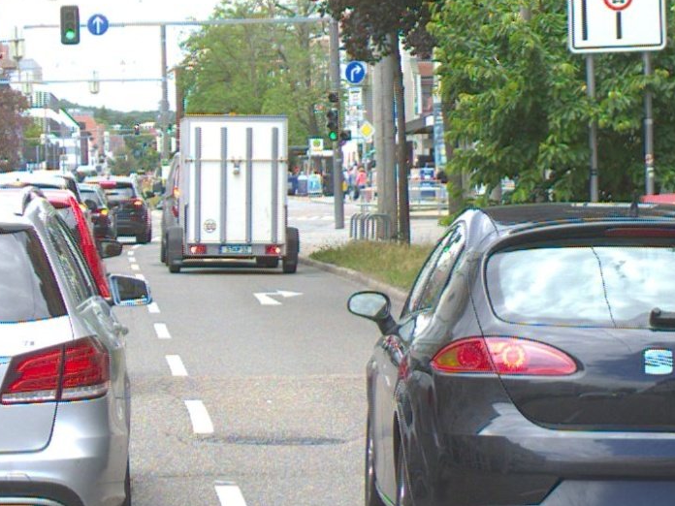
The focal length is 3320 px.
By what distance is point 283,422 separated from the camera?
20606mm

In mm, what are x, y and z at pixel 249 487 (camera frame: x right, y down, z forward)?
(-436, 1153, 16500)

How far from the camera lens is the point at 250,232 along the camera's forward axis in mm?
52134

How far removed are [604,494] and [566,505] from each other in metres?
0.13

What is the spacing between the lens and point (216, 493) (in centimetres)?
1625

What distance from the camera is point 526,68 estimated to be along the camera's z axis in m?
32.8

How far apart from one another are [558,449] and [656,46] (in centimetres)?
2037

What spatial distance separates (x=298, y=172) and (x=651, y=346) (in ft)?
134

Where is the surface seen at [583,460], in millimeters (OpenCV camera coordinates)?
(826, 695, 11250)

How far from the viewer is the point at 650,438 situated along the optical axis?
36.8 ft

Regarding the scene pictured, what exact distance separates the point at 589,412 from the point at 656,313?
55cm

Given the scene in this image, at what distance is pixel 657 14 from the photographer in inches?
1230

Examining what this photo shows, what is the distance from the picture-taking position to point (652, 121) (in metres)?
31.0

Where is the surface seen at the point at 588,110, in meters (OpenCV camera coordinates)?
(2.34, -1.32, 31.23)

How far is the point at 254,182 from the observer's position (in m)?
52.1

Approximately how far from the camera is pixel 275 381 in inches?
981
